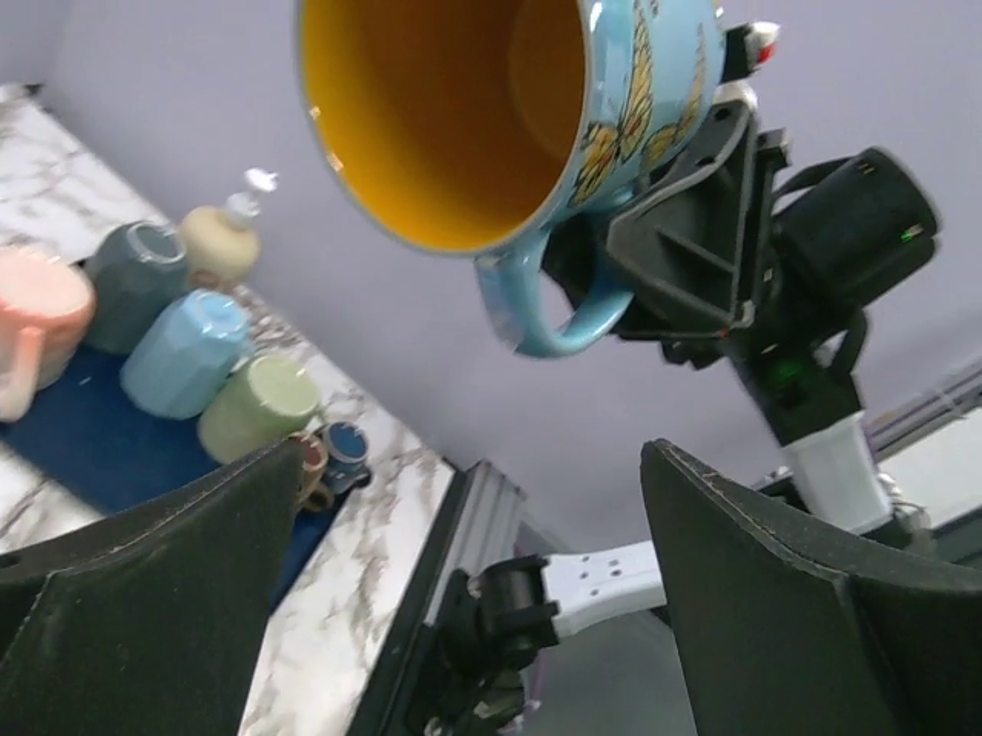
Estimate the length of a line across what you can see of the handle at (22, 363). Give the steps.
Physical size ≈ 7.3 cm
Edges: (11, 421), (30, 326)
Size in pixels = √((30 − 11)² + (421 − 326)²) = 97 px
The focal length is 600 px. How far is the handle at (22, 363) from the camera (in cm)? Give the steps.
Depth = focal length × physical size / size in pixels = 600 × 7.3 / 97 = 45.2 cm
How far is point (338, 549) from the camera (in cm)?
61.6
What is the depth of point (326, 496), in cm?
59.6
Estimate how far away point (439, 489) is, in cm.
78.5
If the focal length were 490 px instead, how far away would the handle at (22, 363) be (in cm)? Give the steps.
Depth = focal length × physical size / size in pixels = 490 × 7.3 / 97 = 36.9 cm
